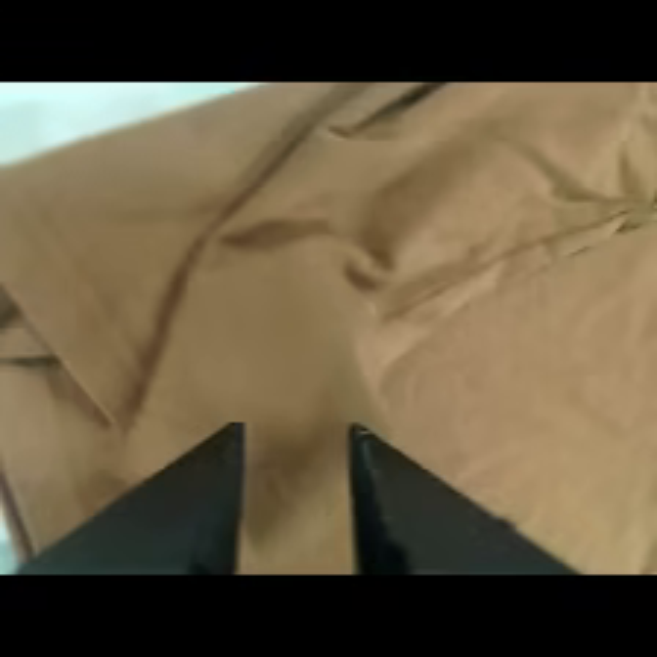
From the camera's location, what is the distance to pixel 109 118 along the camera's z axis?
21.7 cm

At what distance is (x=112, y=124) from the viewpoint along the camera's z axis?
21.9cm

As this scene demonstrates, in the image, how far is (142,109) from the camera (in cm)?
22.1

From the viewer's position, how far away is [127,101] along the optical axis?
0.713ft

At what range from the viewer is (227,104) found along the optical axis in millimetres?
229

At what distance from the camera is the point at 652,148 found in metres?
0.315

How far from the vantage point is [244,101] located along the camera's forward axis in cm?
23.2
